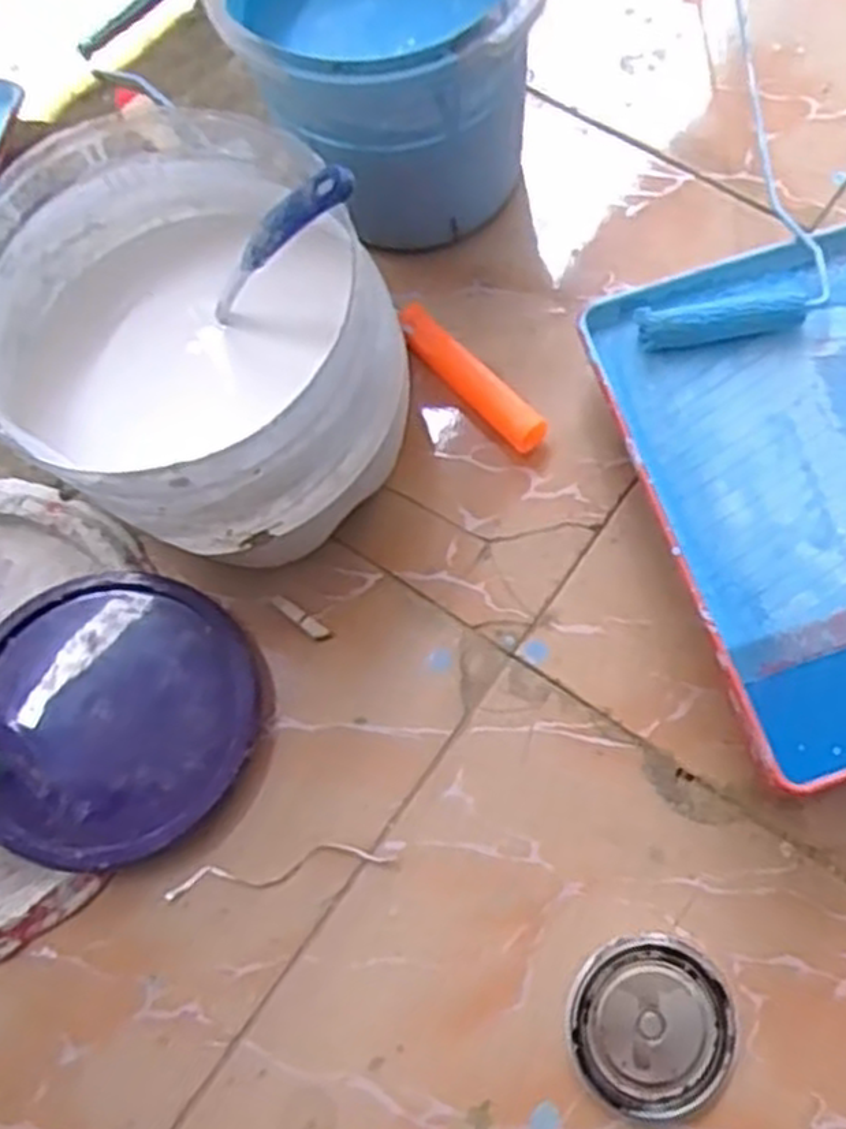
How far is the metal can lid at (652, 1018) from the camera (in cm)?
56.0
